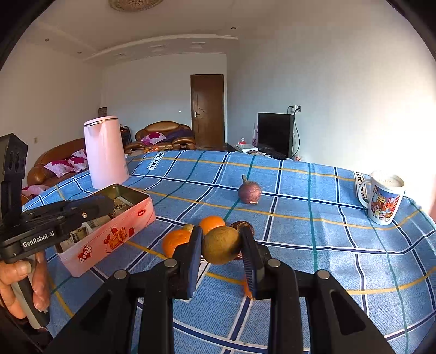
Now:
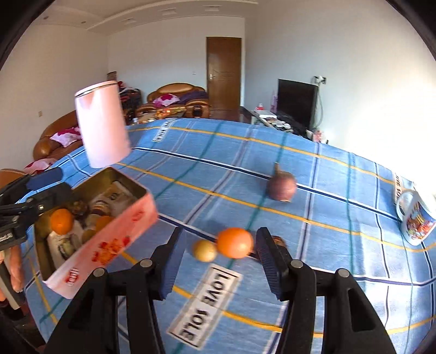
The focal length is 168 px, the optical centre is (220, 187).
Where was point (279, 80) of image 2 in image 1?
[259, 114]
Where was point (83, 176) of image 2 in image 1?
[87, 194]
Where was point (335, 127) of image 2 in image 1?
[312, 151]
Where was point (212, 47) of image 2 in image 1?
[196, 85]
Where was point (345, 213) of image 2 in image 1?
[306, 208]
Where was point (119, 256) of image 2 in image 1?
[125, 243]
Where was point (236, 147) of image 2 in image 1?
[215, 170]
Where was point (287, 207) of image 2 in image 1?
[255, 206]
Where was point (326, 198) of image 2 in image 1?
[289, 199]
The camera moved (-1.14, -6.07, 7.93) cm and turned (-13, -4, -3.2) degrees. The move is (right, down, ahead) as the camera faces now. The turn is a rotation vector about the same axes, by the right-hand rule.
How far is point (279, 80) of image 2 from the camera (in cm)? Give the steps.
In image 1: (259, 114)
Lens distortion: too large to triangulate
Depth ≈ 163.4 cm
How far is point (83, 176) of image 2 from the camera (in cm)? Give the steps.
In image 1: (87, 194)
Lens distortion: too large to triangulate
Depth ≈ 32.3 cm
